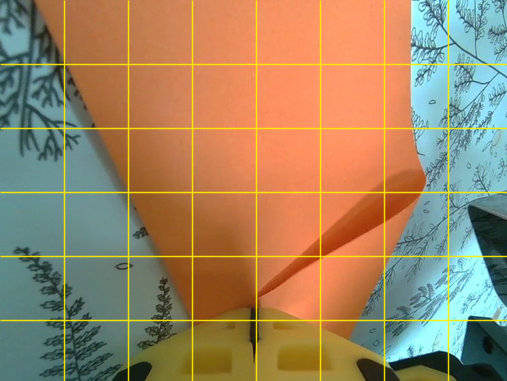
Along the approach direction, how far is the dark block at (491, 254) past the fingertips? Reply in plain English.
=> About 2.7cm, forward only.
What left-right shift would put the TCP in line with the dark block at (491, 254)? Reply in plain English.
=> About 8.5cm to the right, I think.
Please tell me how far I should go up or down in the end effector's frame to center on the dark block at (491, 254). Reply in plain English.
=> The dark block at (491, 254) is 0.5cm up.
